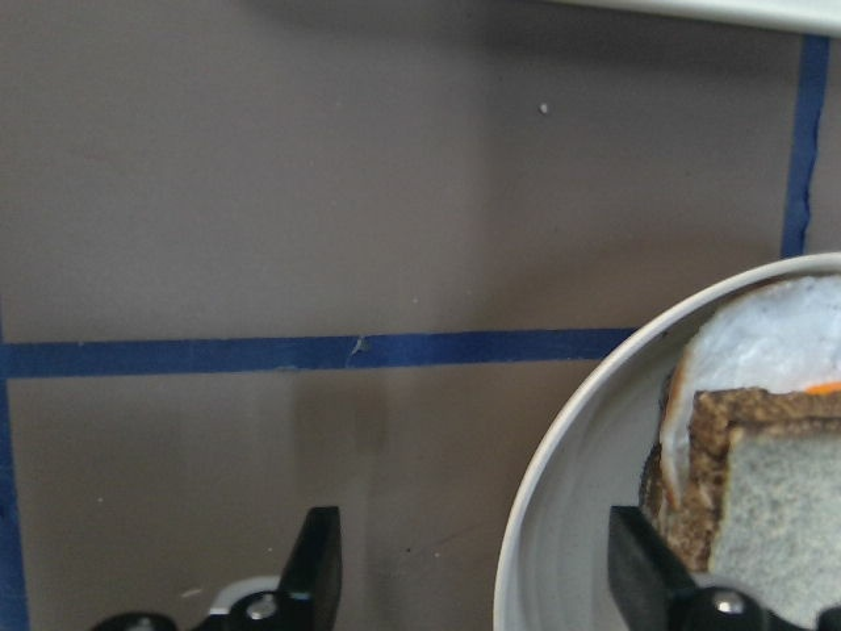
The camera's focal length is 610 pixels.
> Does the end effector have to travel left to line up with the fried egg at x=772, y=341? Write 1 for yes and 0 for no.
0
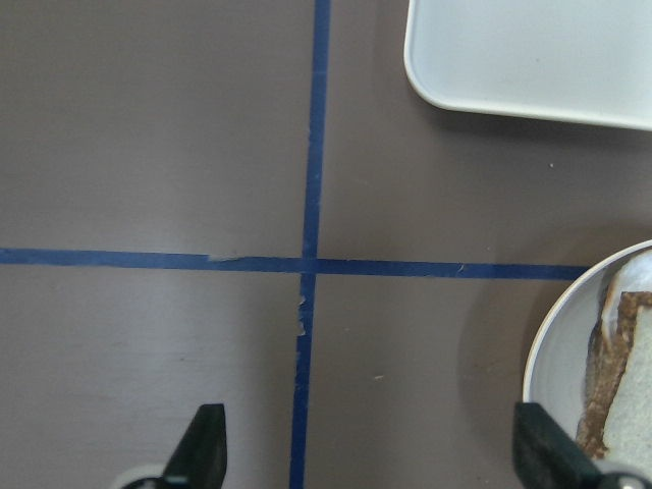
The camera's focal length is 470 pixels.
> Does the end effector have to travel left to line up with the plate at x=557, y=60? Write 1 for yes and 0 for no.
0
